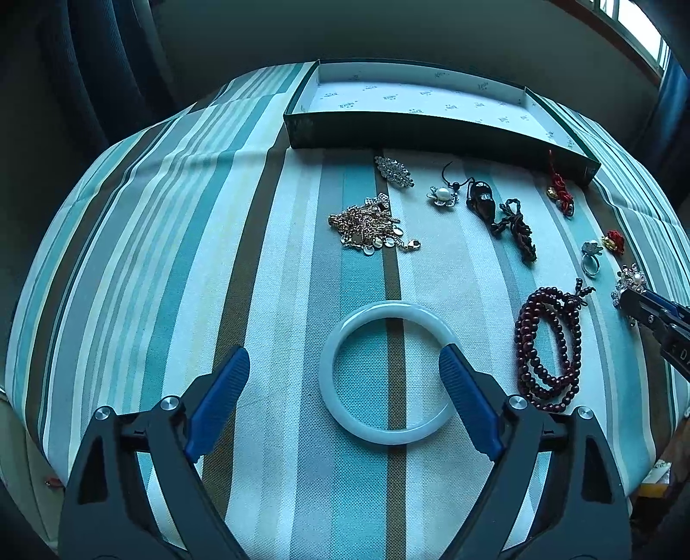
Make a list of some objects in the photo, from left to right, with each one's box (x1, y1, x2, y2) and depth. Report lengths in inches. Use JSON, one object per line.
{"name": "dark green box", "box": [284, 59, 601, 186], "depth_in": 10.2}
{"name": "pale jade bangle", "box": [319, 301, 457, 445], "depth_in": 5.0}
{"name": "gold chain jewelry", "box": [328, 193, 421, 256], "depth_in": 6.3}
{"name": "silver rhinestone brooch", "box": [374, 156, 414, 187], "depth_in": 7.2}
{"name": "pearl flower pendant", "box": [427, 187, 459, 208], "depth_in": 6.7}
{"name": "black pendant necklace", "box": [458, 177, 537, 264], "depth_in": 6.4}
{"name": "dark red bead bracelet", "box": [514, 278, 595, 412], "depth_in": 4.0}
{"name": "red cord charm", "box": [547, 150, 574, 218], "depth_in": 6.9}

